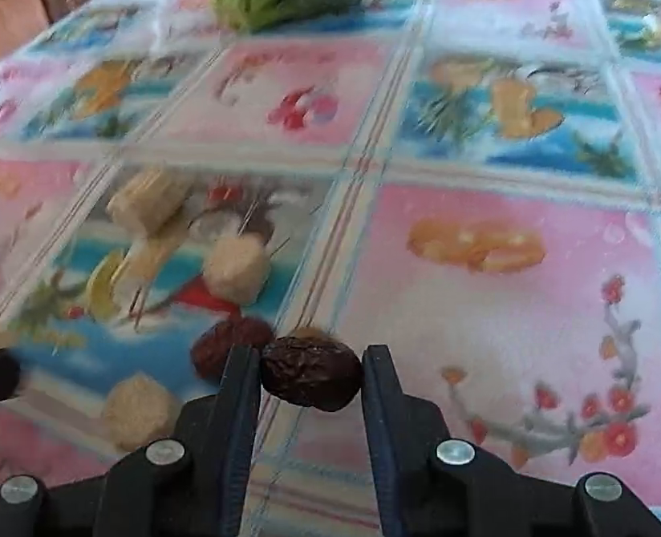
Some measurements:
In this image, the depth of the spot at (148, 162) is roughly twenty-six centimetres.
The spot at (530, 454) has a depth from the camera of thirteen centimetres.
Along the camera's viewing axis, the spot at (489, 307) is seventeen centimetres out.
